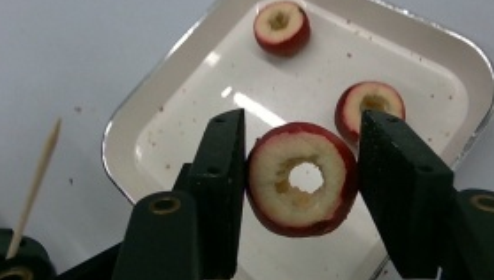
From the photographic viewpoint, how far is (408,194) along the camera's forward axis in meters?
0.070

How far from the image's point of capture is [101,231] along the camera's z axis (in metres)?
0.208

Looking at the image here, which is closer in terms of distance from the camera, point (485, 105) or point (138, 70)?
point (485, 105)

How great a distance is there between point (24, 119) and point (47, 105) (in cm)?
1.8

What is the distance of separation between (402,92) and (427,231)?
120 mm

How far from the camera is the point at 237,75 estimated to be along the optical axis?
0.212 m

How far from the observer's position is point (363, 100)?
6.37 inches

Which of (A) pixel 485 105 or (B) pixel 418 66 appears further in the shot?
(B) pixel 418 66

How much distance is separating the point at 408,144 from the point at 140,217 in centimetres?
5.3

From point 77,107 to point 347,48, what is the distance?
0.560 ft

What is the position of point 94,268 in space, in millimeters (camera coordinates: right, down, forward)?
(-25, 21, 66)

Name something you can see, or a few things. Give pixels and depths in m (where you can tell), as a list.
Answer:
- tray [163,91]: 0.220 m
- cored fruit ring [303,179]

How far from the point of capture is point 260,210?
0.084 meters

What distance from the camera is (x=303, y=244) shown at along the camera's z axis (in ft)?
0.550

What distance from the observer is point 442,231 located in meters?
0.069

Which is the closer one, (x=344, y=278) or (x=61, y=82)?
(x=344, y=278)

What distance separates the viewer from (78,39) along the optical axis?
27.4cm

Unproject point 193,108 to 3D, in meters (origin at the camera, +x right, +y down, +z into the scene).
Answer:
(-0.029, -0.017, 0.214)
